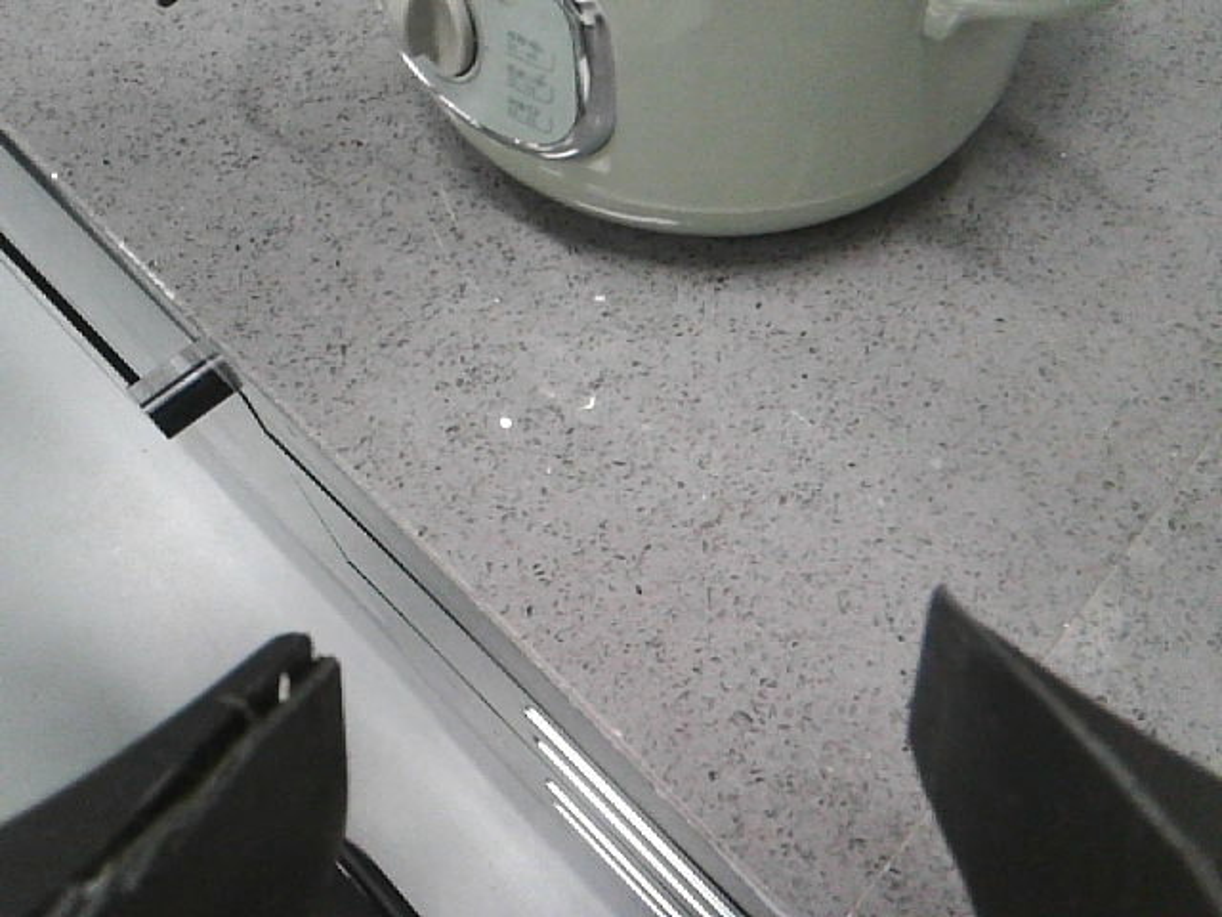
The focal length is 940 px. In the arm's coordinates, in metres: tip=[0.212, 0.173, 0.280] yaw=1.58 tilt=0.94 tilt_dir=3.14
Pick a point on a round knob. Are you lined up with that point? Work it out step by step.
Round knob: at (451, 48)
Where the gripper would land if lowered vertically: (623, 890)
Error right in the image ~ -0.050 m
Error up in the image ~ 0.228 m
Image right, in the arm's axes = (cos(yaw), sin(yaw)) = (cos(1.58), sin(1.58)) = (-0.009, 1.000)
Image up, in the arm's axes = (-sin(yaw), cos(yaw)) = (-1.000, -0.009)
Move = error right * image right + error up * image up = -0.050 * (-0.009, 1.000) + 0.228 * (-1.000, -0.009) = (-0.228, -0.052) m
Target = tip + move = (0.212, 0.173) + (-0.228, -0.052) = (-0.016, 0.121) m
Distance to move = sqrt((-0.228)**2 + (-0.052)**2) = 0.234 m
Lined up (within 0.02 m)? 0.234 >= 0.02, so no
